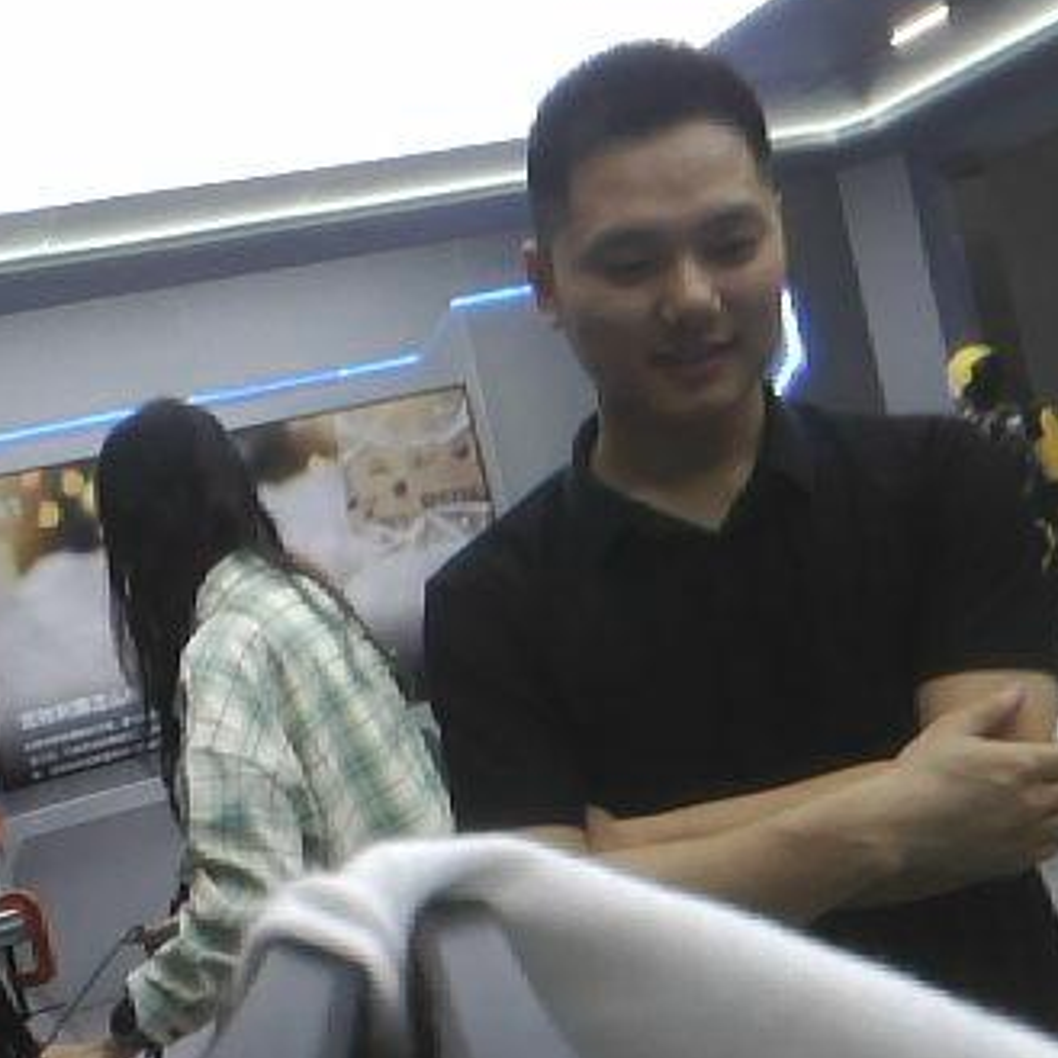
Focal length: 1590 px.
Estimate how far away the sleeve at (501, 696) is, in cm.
112.4
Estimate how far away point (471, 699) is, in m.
1.065
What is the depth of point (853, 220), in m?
5.597
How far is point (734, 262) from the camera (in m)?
0.964
